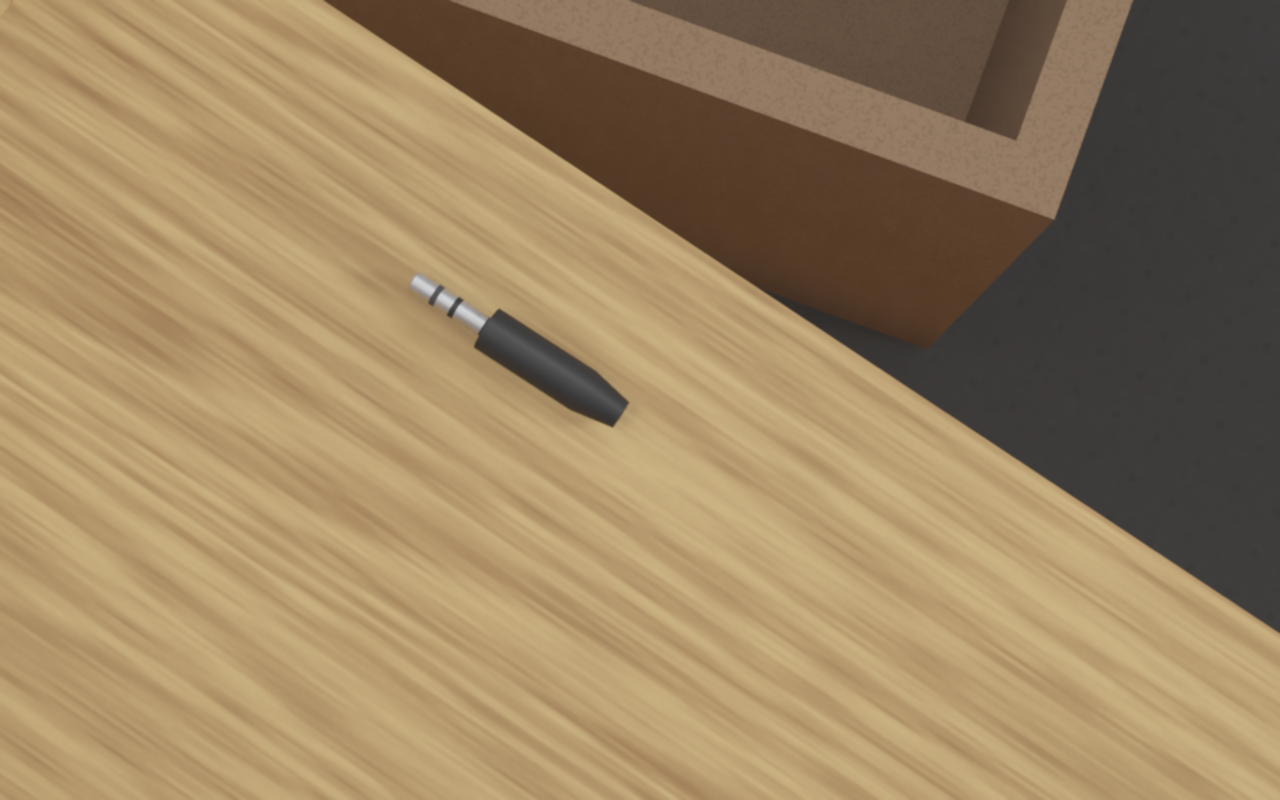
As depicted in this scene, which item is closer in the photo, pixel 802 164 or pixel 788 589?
pixel 788 589

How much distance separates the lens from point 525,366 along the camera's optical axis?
0.387m

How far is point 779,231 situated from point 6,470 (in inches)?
9.85

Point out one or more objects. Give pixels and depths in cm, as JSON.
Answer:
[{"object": "plug", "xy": [528, 355], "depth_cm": 38.6}]

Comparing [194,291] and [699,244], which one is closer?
[194,291]

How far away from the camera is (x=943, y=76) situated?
2.298 ft

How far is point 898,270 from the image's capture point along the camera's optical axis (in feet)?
1.942

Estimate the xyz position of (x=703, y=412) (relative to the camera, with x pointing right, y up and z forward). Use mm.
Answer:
(10, -2, 393)

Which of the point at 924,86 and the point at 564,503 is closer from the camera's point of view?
the point at 564,503

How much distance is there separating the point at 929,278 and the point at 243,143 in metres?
0.231

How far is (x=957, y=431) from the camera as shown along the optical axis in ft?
1.288

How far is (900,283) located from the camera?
60.8cm

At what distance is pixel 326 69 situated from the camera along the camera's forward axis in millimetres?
398

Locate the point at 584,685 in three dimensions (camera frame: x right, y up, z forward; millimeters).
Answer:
(-9, -44, 389)

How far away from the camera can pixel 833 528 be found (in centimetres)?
39.1

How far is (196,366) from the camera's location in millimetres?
394

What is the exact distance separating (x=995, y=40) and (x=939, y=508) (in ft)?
1.079

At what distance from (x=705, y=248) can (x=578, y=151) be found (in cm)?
8.2
